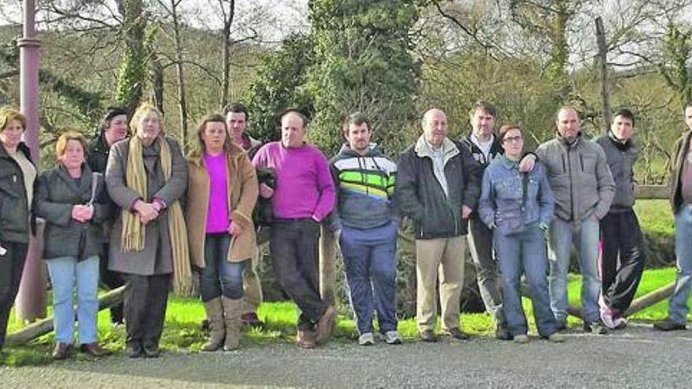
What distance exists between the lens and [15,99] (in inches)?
697

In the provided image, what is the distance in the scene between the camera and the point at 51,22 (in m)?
19.8

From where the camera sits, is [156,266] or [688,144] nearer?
[156,266]

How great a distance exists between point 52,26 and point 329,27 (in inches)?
311

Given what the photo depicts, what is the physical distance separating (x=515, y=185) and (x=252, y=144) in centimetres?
235

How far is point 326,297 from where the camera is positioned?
6.77 metres

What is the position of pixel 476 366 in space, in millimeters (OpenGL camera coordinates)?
(934, -1236, -5836)

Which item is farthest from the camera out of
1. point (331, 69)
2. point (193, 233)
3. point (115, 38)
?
point (115, 38)

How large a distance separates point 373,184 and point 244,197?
1065 millimetres

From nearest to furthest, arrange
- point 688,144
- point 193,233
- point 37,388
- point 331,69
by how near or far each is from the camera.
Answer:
point 37,388, point 193,233, point 688,144, point 331,69

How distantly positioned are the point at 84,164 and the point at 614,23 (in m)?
22.5

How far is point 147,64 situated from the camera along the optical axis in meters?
20.5

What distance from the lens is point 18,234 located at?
586cm

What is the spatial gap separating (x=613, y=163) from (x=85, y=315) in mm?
4721

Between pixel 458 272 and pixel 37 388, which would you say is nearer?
pixel 37 388

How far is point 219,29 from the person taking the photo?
2219cm

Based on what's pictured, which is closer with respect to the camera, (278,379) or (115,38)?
(278,379)

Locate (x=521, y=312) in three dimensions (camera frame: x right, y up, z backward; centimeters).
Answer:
(147, -99, -681)

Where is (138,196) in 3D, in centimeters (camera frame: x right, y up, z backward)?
(-153, -1, -602)

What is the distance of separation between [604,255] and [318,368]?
3.20 meters

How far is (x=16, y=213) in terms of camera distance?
19.2 ft

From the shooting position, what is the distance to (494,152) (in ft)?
23.4

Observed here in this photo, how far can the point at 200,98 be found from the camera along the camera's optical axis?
22359 mm
